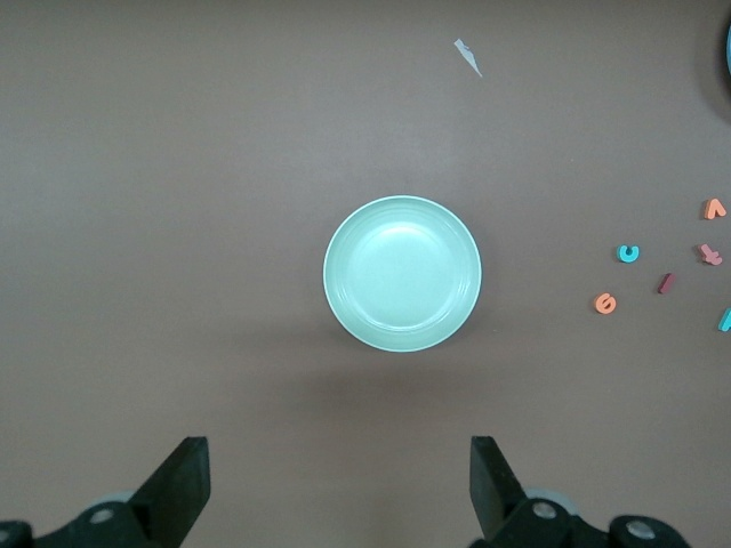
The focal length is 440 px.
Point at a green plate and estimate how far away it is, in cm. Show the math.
Pixel: (402, 273)
Edge pixels: (323, 273), (480, 273)
Size in pixels = 480 - 323 = 157 px
Real size: about 19.6 cm
Distance = focal length * real size / size in pixels = 440 * 19.6 / 157 = 54.9 cm
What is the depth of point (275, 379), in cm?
59.7
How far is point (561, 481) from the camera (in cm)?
60.7
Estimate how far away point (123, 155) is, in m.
0.566
